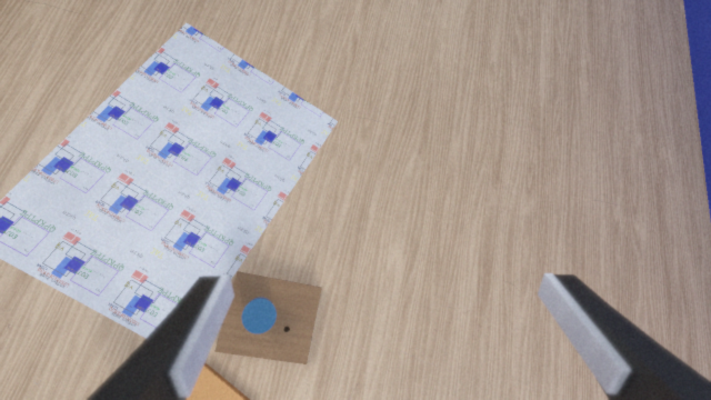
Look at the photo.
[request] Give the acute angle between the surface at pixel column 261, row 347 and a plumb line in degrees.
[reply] 90°
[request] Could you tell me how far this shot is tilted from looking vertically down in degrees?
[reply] 21°
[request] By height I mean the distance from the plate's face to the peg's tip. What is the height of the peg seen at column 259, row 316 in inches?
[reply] 2 inches
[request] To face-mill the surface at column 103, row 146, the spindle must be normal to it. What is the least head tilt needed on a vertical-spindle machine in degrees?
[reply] 0°
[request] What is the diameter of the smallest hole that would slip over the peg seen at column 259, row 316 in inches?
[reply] 1 inch
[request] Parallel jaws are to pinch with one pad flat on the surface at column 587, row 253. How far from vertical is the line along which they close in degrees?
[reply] 0°
